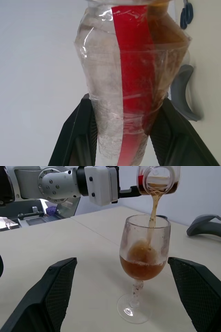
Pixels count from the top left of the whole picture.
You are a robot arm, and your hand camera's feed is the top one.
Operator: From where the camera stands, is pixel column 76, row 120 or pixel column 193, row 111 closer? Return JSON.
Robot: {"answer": "pixel column 76, row 120"}
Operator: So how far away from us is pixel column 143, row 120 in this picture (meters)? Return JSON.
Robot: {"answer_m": 0.066}
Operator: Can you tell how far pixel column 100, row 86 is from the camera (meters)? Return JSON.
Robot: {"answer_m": 0.062}
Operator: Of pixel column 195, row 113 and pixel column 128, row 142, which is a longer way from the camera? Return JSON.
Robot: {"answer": "pixel column 195, row 113"}
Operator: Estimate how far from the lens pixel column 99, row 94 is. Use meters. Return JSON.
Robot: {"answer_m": 0.063}
